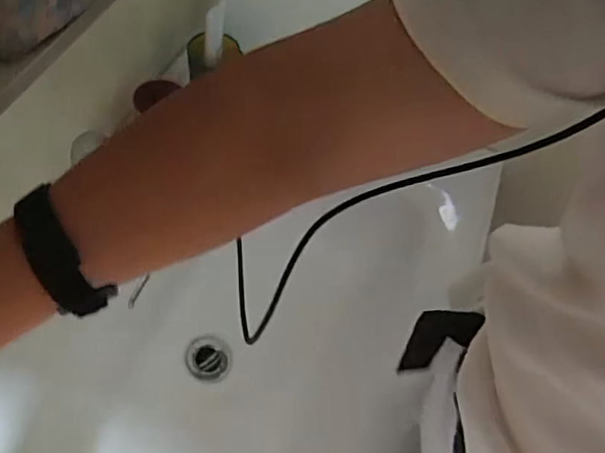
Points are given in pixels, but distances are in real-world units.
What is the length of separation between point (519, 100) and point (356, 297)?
575mm

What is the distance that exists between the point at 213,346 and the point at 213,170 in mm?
571

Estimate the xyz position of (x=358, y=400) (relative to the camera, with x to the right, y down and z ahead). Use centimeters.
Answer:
(6.0, 21.5, 80.2)

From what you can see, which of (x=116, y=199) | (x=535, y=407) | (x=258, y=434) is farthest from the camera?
(x=258, y=434)

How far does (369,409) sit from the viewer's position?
0.795 meters

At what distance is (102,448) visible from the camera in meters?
0.723

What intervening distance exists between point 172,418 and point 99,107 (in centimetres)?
48.7

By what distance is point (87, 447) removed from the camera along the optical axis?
716 mm

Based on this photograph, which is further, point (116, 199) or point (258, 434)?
point (258, 434)

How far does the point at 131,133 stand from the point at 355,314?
1.882 feet

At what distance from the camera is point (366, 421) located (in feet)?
2.586

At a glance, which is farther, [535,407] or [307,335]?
[307,335]

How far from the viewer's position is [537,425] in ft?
1.132

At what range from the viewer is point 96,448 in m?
0.721

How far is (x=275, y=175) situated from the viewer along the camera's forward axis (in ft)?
1.015

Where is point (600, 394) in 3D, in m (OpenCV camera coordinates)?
(0.126, 0.071, 0.307)

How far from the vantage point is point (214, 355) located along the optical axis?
2.715ft

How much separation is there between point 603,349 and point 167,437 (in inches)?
23.34

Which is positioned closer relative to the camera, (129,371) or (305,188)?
(305,188)

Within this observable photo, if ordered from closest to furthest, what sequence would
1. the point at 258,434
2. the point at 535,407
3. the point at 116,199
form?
the point at 116,199, the point at 535,407, the point at 258,434

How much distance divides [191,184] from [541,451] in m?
0.222

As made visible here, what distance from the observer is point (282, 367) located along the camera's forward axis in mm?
823

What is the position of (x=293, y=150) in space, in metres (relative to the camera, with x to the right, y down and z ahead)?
(-0.006, -0.040, 0.305)
